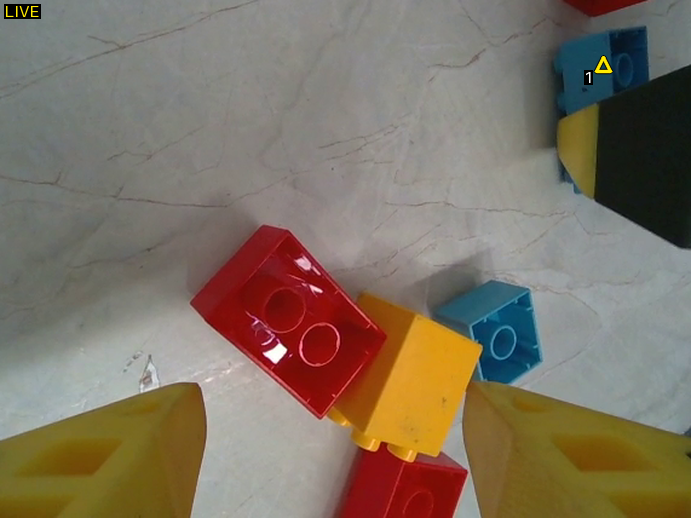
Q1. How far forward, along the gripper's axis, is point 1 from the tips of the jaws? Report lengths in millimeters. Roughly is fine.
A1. 127

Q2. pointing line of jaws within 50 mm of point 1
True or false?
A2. False

